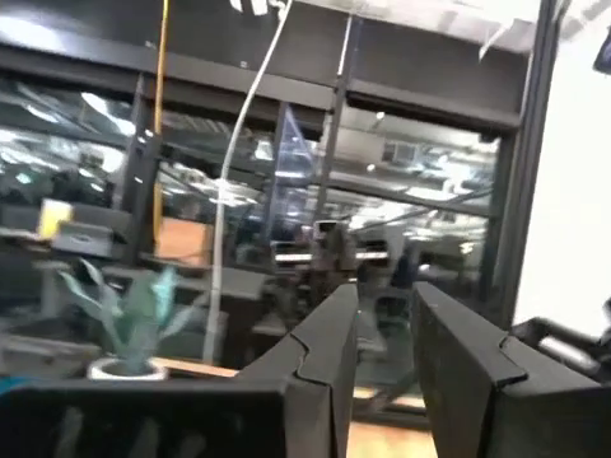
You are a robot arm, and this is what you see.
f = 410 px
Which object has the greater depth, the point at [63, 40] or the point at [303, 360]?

The point at [63, 40]

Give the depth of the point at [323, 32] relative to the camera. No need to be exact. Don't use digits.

Two hundred ninety-three centimetres

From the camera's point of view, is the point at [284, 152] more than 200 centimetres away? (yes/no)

Yes

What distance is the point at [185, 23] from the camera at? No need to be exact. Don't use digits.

Two hundred eighty-nine centimetres

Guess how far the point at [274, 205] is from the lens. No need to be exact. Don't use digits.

Two hundred ninety centimetres

